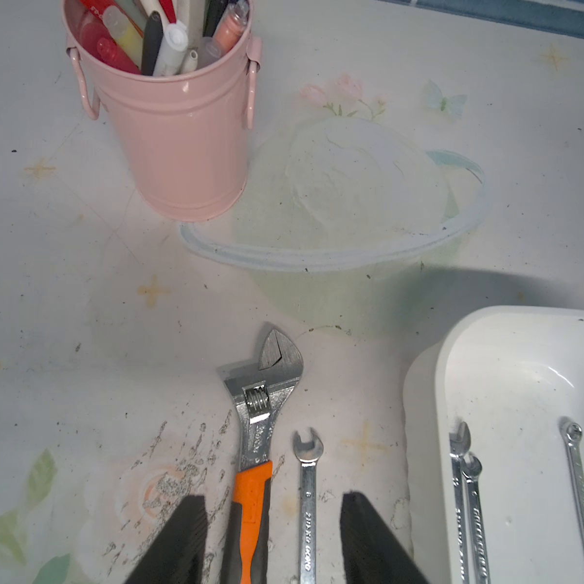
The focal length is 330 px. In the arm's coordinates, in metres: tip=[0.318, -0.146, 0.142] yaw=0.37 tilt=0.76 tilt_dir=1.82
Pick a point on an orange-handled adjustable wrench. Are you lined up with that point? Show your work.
Orange-handled adjustable wrench: at (256, 445)
Going straight down, the gripper lands at: (250, 452)
Offset right in the picture: about 0.004 m
Offset up in the picture: about 0.004 m
Picture right, in the arm's axes = (cos(yaw), sin(yaw)) = (cos(0.37), sin(0.37)) = (0.932, 0.362)
Picture up, in the arm's axes = (-sin(yaw), cos(yaw)) = (-0.362, 0.932)
Move = offset right * picture right + offset up * picture up = 0.004 * (0.932, 0.362) + 0.004 * (-0.362, 0.932) = (0.002, 0.005) m
Target = tip + move = (0.318, -0.146) + (0.002, 0.005) = (0.320, -0.141) m
Length of the move = sqrt(0.002^2 + 0.005^2) = 0.005 m
Lined up (within 0.02 m)? 0.005 < 0.02, so yes
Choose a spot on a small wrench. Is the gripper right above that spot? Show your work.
Small wrench: at (307, 485)
Going straight down, the gripper lands at: (250, 452)
Offset right in the picture: about 0.038 m
Offset up in the picture: about -0.020 m
Picture right, in the arm's axes = (cos(yaw), sin(yaw)) = (cos(0.37), sin(0.37)) = (0.932, 0.362)
Picture up, in the arm's axes = (-sin(yaw), cos(yaw)) = (-0.362, 0.932)
Move = offset right * picture right + offset up * picture up = 0.038 * (0.932, 0.362) + (-0.020) * (-0.362, 0.932) = (0.043, -0.005) m
Target = tip + move = (0.318, -0.146) + (0.043, -0.005) = (0.361, -0.151) m
Length of the move = sqrt(0.043^2 + (-0.005)^2) = 0.043 m
Lined up (within 0.02 m)? 0.043 >= 0.02, so no
